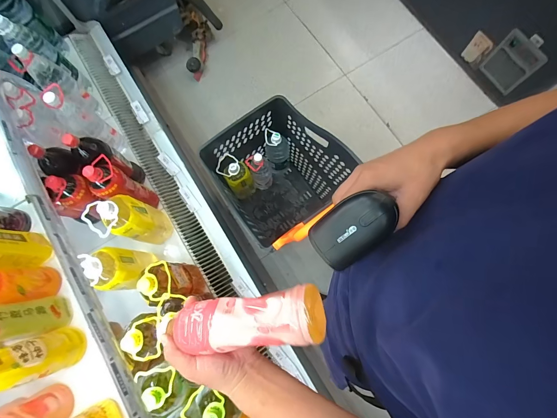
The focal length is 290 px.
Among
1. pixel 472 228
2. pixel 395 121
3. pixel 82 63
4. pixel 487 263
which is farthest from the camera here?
pixel 395 121

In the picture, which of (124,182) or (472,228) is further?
(124,182)

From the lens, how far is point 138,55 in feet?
5.36

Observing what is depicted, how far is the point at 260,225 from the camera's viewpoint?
146.0cm

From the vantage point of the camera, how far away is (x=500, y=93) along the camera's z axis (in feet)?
5.42

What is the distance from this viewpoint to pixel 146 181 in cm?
106.1

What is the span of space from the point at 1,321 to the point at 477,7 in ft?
6.88

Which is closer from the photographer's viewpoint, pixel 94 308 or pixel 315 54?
pixel 94 308

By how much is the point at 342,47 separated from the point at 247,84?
63.1 cm

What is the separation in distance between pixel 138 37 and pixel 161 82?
0.29 metres

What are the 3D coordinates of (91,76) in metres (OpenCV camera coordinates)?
(-0.782, -0.556, 1.209)

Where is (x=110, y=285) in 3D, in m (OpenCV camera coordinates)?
(-0.422, 0.192, 0.724)

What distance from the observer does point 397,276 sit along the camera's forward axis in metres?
0.31

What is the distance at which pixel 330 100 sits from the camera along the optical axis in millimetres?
1755

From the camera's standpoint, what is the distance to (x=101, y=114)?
1.18 metres

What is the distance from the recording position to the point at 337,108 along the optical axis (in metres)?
1.74

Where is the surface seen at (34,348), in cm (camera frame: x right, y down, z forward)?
(-37.8, 21.6, 44.7)

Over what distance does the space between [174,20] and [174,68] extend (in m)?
0.32

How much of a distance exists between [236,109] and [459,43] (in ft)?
4.50

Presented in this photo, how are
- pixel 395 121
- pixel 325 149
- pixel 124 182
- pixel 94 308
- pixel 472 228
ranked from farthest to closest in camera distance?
pixel 395 121 → pixel 325 149 → pixel 124 182 → pixel 94 308 → pixel 472 228

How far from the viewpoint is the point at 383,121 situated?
169.6cm

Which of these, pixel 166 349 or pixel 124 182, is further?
pixel 124 182

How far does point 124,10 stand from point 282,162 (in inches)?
40.46
